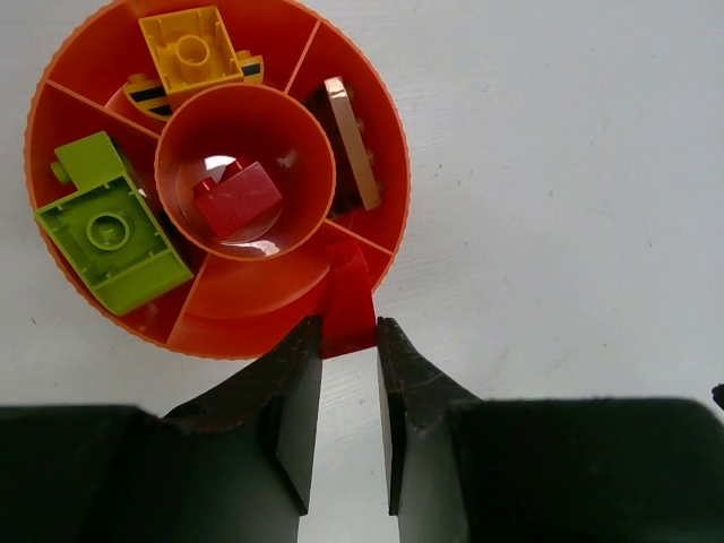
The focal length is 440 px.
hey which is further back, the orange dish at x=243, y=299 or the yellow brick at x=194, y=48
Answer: The orange dish.
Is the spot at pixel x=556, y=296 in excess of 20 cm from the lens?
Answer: Yes.
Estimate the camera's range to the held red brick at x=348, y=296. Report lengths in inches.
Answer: Around 5.5 in.
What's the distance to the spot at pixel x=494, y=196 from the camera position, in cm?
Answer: Around 33.2 cm.
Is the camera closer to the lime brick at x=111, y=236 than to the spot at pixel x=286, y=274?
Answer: Yes.
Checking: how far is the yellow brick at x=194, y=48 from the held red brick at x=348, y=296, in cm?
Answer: Around 12.6 cm.
